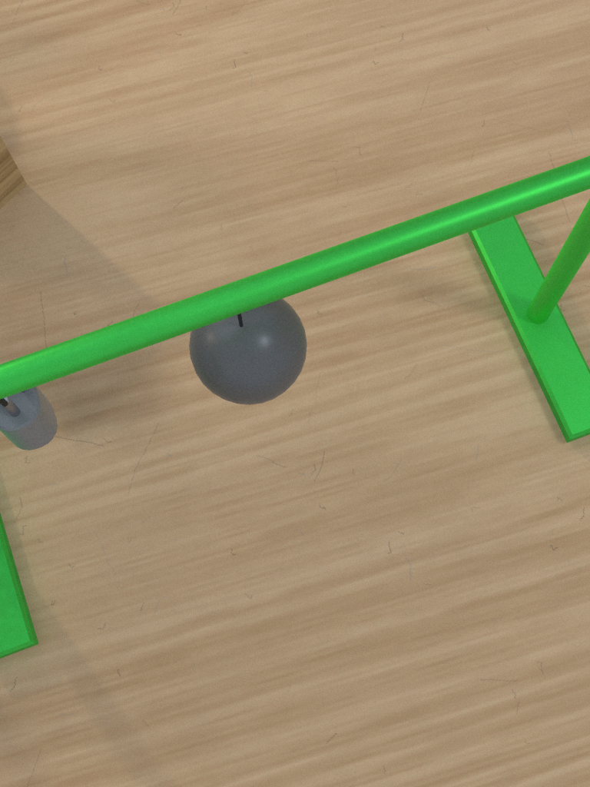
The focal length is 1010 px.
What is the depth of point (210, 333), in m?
0.464
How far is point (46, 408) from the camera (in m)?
0.472
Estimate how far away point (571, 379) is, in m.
0.612
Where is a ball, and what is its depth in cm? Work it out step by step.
Pixel: (250, 353)
Opposite edges: (199, 377), (306, 338)
Span in the image = sqrt((306 - 199)^2 + (377 - 338)^2) = 114 px
Actual span ≈ 5.4 cm
Depth = focal length * actual span / span in the image = 1010 * 5.4 / 114 = 47.8 cm
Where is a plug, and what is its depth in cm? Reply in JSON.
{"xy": [28, 420], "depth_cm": 45.7}
